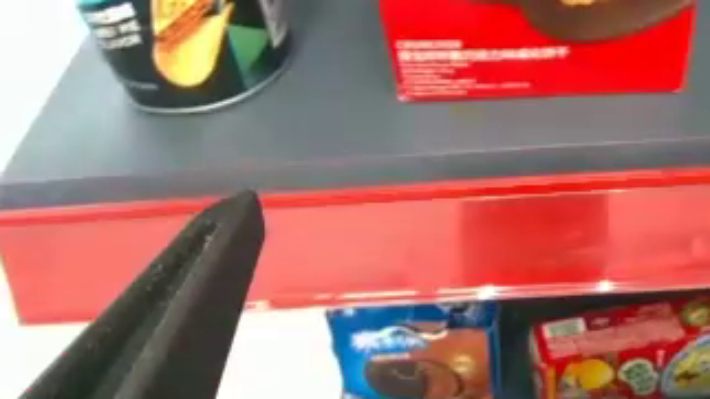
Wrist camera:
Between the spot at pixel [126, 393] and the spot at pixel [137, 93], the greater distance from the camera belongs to the spot at pixel [137, 93].
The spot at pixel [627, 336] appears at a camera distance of 18 in.
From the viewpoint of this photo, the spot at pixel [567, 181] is 8 in away.
